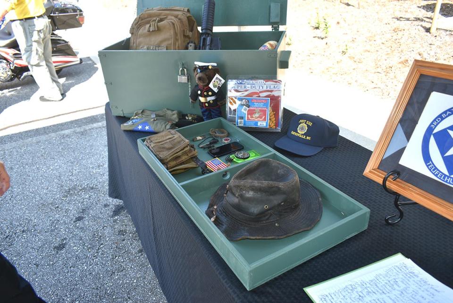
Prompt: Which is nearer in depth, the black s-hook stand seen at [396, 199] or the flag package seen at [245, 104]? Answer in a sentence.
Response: Measured from the camera, the closer of the black s-hook stand seen at [396, 199] and the flag package seen at [245, 104] is the black s-hook stand.

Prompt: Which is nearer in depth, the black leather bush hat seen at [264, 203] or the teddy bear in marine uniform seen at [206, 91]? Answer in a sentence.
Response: Measured from the camera, the closer of the black leather bush hat seen at [264, 203] and the teddy bear in marine uniform seen at [206, 91] is the black leather bush hat.

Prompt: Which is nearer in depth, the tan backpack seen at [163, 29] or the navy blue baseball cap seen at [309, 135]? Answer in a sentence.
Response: Measured from the camera, the closer of the tan backpack seen at [163, 29] and the navy blue baseball cap seen at [309, 135] is the navy blue baseball cap.

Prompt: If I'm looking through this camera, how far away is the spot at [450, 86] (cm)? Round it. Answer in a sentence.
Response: The estimated depth of the spot at [450, 86] from the camera is 98 cm.

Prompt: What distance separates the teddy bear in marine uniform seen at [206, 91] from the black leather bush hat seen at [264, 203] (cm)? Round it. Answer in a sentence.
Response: The Euclidean distance from the teddy bear in marine uniform seen at [206, 91] to the black leather bush hat seen at [264, 203] measures 71 cm.

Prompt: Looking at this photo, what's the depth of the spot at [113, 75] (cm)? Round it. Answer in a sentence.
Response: The camera sees the spot at [113, 75] at a depth of 174 cm.

